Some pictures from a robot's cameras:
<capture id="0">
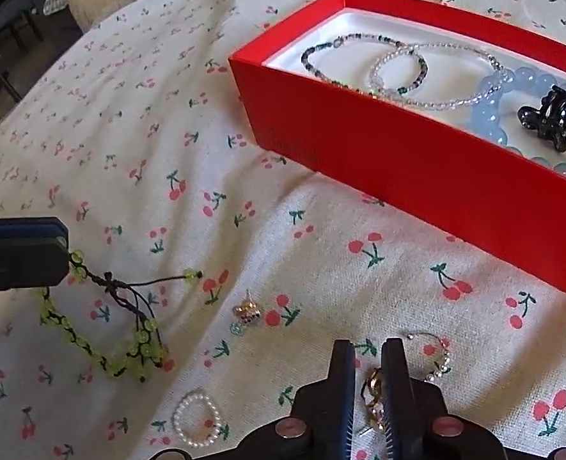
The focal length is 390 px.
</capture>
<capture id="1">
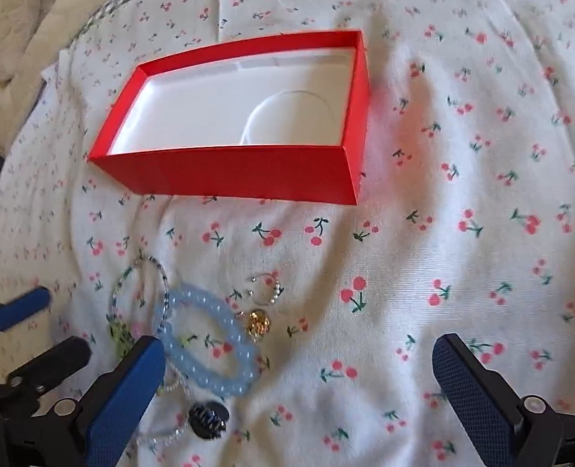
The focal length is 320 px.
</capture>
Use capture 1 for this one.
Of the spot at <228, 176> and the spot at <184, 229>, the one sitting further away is the spot at <184, 229>.
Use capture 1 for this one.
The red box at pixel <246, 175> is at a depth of 0.175 m.
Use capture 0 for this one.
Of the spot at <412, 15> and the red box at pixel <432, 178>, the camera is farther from the spot at <412, 15>.
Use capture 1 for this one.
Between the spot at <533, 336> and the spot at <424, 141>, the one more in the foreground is the spot at <533, 336>.
